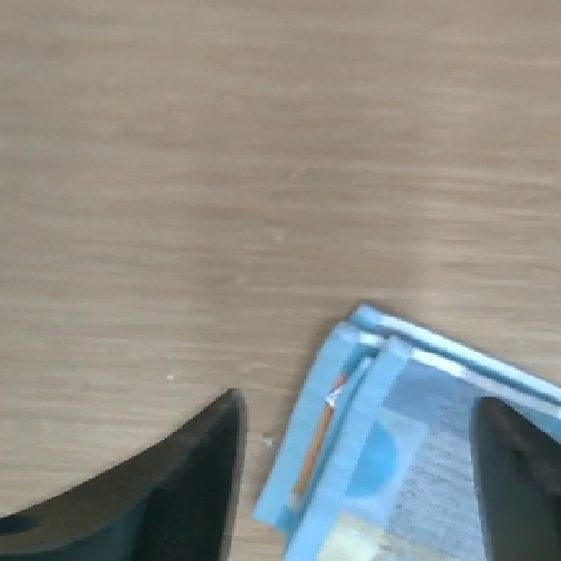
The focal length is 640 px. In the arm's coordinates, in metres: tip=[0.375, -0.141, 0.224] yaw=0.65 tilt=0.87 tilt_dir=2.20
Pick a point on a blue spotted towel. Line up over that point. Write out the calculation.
Blue spotted towel: pixel (370, 499)
Where the gripper would land: (356, 363)
Error right in the image ≈ 0.008 m
Error up in the image ≈ -0.072 m
Image right, in the arm's axes = (cos(yaw), sin(yaw)) = (cos(0.65), sin(0.65)) = (0.796, 0.605)
Image up, in the arm's axes = (-sin(yaw), cos(yaw)) = (-0.605, 0.796)
Move = error right * image right + error up * image up = 0.008 * (0.796, 0.605) + (-0.072) * (-0.605, 0.796) = (0.050, -0.052) m
Goal = tip + move = (0.375, -0.141) + (0.050, -0.052) = (0.425, -0.193) m
Length of the move = sqrt(0.050^2 + (-0.052)^2) = 0.072 m
Already lined up (within 0.02 m)? 0.072 >= 0.02, so no
